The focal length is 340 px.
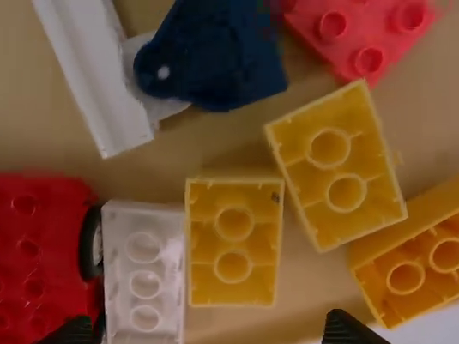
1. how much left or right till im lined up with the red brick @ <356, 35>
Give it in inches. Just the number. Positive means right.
1.8
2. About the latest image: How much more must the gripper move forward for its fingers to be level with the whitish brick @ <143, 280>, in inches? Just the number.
1.4
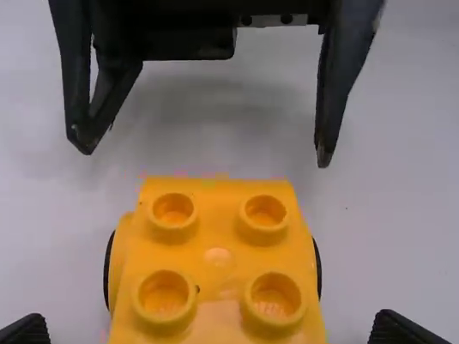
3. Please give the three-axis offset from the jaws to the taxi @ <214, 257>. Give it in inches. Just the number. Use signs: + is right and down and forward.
0.0, -1.1, -0.2
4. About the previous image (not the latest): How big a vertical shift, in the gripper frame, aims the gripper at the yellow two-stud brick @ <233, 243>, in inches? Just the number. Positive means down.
-0.4
